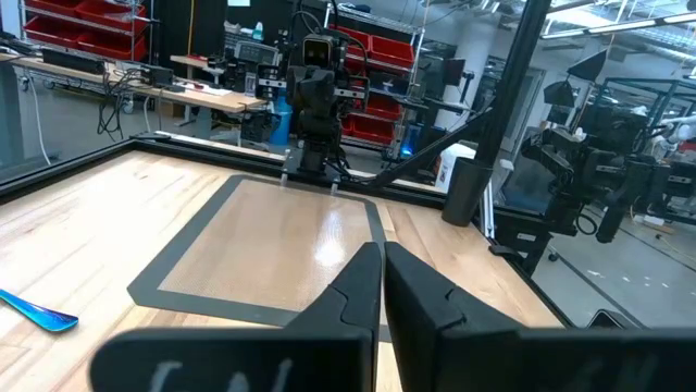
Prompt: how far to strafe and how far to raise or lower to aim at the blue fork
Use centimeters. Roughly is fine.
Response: Left by 25 centimetres, down by 14 centimetres.

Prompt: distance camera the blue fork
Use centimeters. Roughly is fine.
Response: 29 centimetres.

